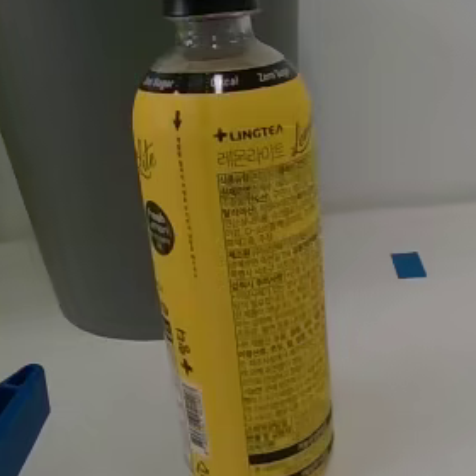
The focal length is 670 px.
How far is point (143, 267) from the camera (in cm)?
36.3
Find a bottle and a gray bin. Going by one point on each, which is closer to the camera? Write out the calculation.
Bottle: pixel (225, 150), depth ≈ 20.9 cm
Gray bin: pixel (63, 33), depth ≈ 30.9 cm
Compare the depths: 20.9 < 30.9
Closer: bottle
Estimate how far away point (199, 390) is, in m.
0.244
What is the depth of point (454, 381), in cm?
32.7
